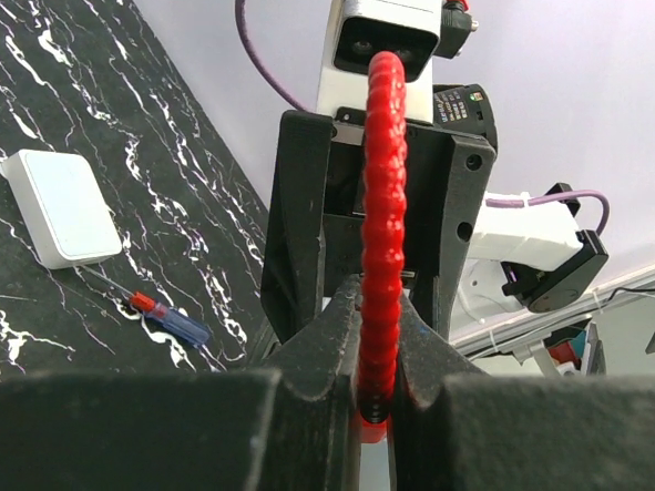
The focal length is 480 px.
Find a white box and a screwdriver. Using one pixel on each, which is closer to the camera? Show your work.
White box: pixel (58, 194), depth ≈ 41.6 cm
Screwdriver: pixel (187, 329), depth ≈ 51.1 cm
Compare the depths: 41.6 < 51.1
Answer: white box
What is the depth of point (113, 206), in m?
0.503
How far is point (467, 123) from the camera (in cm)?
30.5
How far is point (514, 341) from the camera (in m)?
0.926
